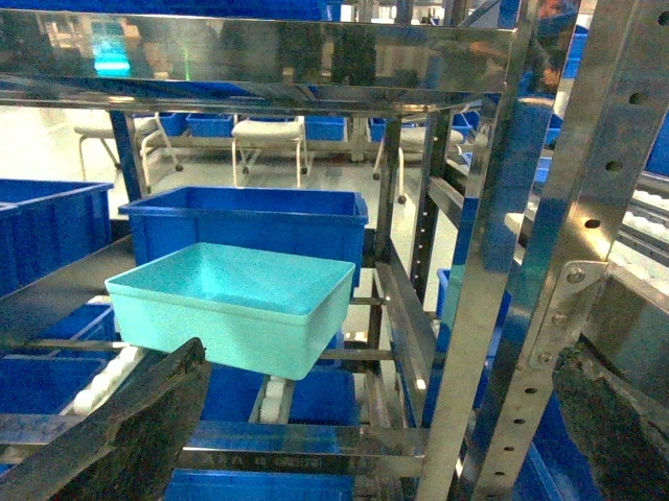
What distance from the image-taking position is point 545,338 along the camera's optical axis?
402mm

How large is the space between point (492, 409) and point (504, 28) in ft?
1.254

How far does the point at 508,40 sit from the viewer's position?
25.0cm

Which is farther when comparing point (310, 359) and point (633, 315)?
point (310, 359)

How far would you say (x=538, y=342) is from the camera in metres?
0.404

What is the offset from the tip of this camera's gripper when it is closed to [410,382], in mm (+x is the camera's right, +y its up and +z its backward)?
(85, -153, -494)

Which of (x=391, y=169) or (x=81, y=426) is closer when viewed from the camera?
(x=81, y=426)

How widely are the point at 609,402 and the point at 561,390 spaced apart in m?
0.016

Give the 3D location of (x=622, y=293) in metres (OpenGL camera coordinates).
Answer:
(0.229, -0.029, -0.345)

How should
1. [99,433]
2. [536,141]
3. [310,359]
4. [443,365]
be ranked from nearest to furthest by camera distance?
[99,433], [536,141], [443,365], [310,359]

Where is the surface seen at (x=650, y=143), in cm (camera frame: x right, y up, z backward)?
(22.6, 8.5, -31.0)

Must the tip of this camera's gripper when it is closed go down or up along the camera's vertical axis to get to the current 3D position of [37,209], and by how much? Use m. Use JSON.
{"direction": "up", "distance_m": 0.125}

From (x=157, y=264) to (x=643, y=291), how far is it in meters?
0.673

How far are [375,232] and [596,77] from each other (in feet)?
2.358

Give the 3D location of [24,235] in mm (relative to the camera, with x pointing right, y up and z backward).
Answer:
(-633, 46, -827)

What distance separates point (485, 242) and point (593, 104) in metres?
0.125

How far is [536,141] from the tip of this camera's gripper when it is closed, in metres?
0.255

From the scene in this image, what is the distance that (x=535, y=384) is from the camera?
17.03 inches

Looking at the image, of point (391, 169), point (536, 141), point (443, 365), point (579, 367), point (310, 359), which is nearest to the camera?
point (579, 367)

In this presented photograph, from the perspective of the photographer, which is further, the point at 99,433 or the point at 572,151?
the point at 572,151

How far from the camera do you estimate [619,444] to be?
0.256ft

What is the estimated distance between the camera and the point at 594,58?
300 mm

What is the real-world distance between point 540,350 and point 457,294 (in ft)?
0.376

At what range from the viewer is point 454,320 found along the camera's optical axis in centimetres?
37.7

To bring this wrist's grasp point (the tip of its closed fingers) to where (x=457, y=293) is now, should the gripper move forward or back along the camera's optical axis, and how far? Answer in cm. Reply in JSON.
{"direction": "forward", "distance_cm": 27.0}

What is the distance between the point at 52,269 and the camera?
3.047ft

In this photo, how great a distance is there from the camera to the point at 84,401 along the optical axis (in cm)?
51.5
